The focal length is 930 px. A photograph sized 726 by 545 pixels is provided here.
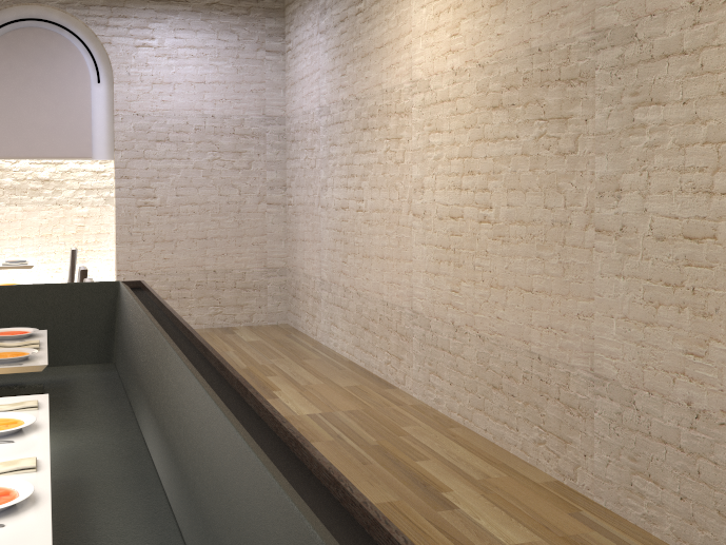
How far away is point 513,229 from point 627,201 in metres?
1.19

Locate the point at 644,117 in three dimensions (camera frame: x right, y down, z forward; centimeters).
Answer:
(134, -74, 438)

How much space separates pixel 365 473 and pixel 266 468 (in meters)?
3.28

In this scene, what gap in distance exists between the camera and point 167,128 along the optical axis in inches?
412

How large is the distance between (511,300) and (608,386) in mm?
1092

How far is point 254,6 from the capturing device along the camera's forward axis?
34.9 feet

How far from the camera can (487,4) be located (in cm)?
587

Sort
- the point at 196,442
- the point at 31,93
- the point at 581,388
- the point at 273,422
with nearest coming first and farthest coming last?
the point at 273,422 < the point at 196,442 < the point at 581,388 < the point at 31,93

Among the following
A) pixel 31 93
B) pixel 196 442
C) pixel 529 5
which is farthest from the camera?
pixel 31 93

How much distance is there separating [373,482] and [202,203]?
6.02m

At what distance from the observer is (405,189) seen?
7.35 metres

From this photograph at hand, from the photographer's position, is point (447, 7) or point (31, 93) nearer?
point (447, 7)

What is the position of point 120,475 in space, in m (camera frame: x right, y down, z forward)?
(-1.02, 0.85, 4.00)

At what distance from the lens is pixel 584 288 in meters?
4.96

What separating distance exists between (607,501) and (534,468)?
0.72 metres

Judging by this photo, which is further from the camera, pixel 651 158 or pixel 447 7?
pixel 447 7

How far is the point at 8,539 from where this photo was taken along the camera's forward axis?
2472 mm

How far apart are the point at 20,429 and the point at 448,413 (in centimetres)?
374

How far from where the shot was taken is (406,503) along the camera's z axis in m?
4.95

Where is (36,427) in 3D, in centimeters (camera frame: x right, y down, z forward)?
(-123, 58, 357)

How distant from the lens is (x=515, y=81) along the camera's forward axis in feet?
18.2

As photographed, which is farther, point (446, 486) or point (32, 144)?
point (32, 144)

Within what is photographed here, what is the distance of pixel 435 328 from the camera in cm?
689
